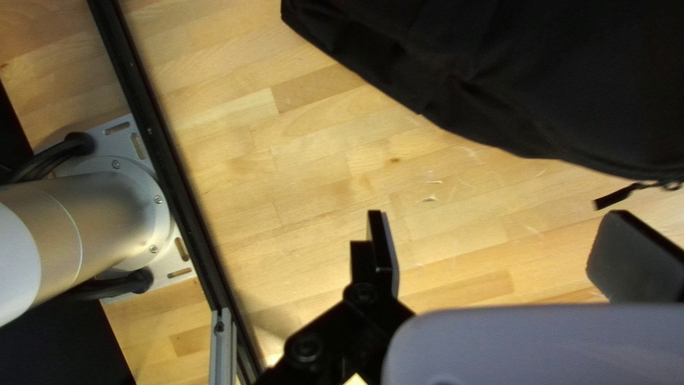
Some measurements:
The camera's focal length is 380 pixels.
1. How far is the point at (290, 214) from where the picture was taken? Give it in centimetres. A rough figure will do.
40 cm
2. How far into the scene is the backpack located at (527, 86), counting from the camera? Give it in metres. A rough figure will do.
0.25 m
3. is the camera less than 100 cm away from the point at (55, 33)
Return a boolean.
True
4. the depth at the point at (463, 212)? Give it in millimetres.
389 mm
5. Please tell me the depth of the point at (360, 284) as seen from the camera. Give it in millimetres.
110 mm
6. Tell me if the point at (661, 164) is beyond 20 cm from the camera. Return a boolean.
True
